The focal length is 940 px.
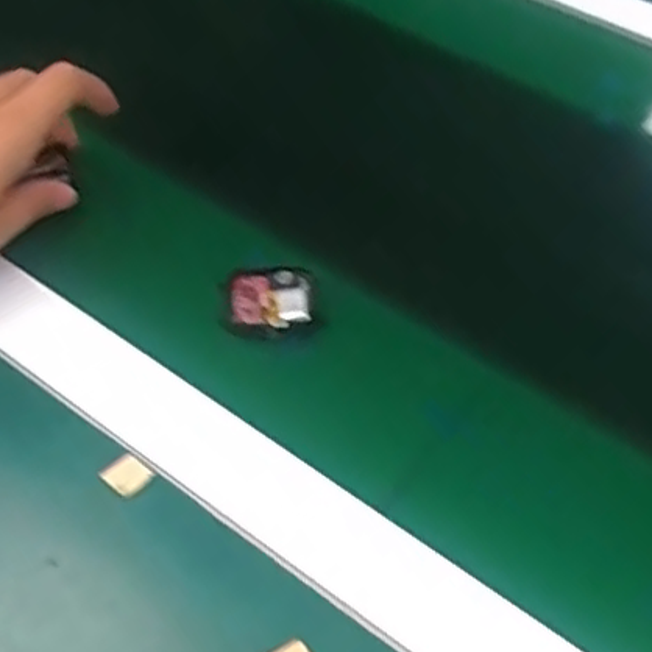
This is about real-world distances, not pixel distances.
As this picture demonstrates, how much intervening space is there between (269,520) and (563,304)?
2.063ft

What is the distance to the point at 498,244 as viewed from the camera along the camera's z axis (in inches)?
34.62

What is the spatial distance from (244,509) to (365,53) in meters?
0.382

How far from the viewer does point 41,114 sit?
43.7 centimetres

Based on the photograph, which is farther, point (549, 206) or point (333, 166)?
point (549, 206)

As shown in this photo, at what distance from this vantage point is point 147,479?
0.390 metres

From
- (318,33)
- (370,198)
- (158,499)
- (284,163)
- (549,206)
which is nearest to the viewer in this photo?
(158,499)

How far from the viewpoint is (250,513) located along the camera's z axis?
38.4cm

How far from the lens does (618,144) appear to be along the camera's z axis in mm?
865

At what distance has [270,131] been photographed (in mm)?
653

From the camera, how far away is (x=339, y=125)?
695 millimetres

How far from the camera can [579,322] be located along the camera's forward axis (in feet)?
3.148

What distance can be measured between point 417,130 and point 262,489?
16.98 inches

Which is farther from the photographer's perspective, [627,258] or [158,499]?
[627,258]

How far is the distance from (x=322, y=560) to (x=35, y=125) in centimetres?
23.2

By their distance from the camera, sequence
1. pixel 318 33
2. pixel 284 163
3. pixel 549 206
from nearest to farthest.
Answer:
pixel 318 33 → pixel 284 163 → pixel 549 206

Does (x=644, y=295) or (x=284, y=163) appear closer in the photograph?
(x=284, y=163)

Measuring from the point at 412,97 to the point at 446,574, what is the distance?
443mm

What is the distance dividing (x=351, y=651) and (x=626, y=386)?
0.715 metres

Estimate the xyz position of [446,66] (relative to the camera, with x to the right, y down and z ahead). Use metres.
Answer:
(0.092, -0.198, 0.717)

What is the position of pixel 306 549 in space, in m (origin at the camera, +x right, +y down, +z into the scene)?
(-0.008, 0.089, 0.373)

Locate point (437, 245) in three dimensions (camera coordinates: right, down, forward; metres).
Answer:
(0.101, -0.073, 0.851)

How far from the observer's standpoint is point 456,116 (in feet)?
2.496
